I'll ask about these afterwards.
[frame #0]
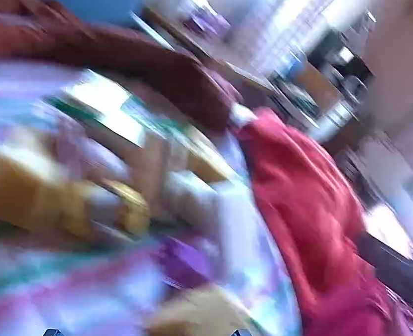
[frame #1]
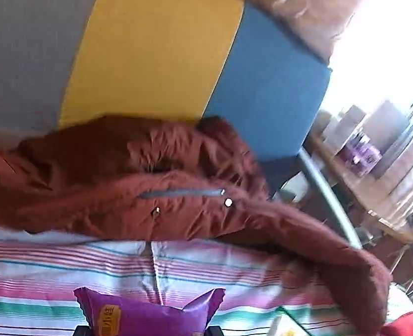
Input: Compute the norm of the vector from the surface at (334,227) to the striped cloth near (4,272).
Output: ~81.3 cm.
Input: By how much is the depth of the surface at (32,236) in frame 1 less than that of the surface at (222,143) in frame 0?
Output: 27.4 cm.
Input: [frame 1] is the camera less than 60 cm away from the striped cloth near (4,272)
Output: Yep.
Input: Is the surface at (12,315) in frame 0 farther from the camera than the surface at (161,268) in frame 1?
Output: Nope.
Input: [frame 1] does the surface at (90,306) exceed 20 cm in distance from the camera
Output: Nope.
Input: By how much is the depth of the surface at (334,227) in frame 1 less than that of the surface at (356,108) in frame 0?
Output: 171.8 cm.
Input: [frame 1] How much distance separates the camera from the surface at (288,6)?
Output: ~83.0 cm.
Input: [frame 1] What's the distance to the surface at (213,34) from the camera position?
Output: ~80.0 cm.
